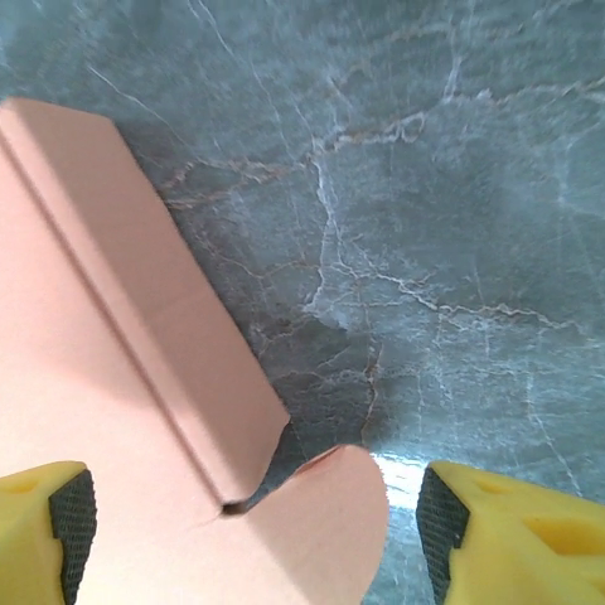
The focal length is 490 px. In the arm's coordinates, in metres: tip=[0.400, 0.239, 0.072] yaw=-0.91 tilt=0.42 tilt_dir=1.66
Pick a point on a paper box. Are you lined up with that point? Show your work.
Paper box: pixel (37, 320)
Where the gripper would land: (318, 383)
Offset right in the image ≈ -0.053 m
Offset up in the image ≈ 0.026 m
Image right, in the arm's axes = (cos(yaw), sin(yaw)) = (cos(-0.91), sin(-0.91)) = (0.614, -0.790)
Image up, in the arm's axes = (-sin(yaw), cos(yaw)) = (0.790, 0.614)
Move = offset right × image right + offset up × image up = -0.053 × (0.614, -0.790) + 0.026 × (0.790, 0.614) = (-0.012, 0.058) m
Goal = tip + move = (0.400, 0.239) + (-0.012, 0.058) = (0.388, 0.297) m
Distance to move = √((-0.012)² + 0.058²) = 0.059 m
Lined up (within 0.02 m)? 0.059 ≥ 0.02, so no
